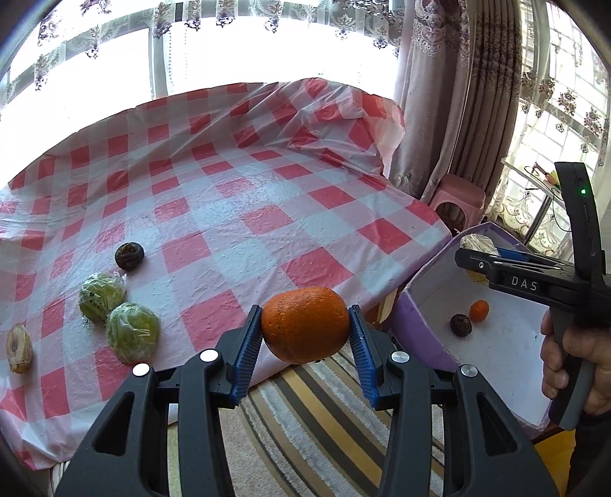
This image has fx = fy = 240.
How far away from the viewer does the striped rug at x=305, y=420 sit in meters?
0.129
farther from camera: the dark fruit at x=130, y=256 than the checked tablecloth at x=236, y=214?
no
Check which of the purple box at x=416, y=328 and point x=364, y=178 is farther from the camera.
point x=364, y=178
